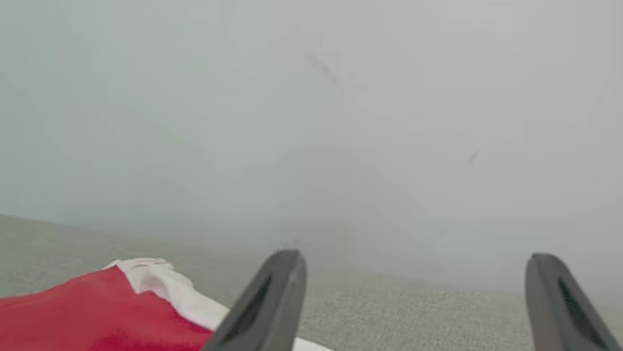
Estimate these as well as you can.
depth of the spot at (470,56): 52.5 cm
depth to the spot at (256,18): 59.6 cm
excess range of the spot at (374,223) relative to the spot at (448,39): 12.0 cm
spatial distance the spot at (448,39) to the spot at (440,211): 18.7 cm
the spot at (379,42) camera depth: 55.4 cm
line length the spot at (470,56) to the spot at (429,238): 21.2 cm
